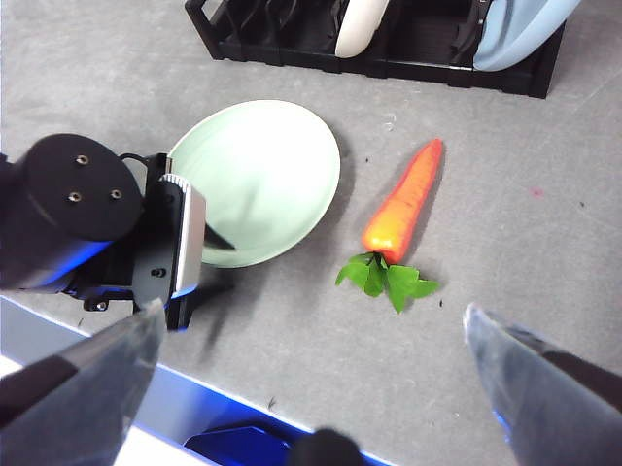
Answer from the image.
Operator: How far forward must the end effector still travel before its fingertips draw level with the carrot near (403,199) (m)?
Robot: 0.251
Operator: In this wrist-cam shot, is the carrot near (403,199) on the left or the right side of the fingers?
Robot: right
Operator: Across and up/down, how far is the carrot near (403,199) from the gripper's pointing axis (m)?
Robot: 0.075 right / 0.040 down
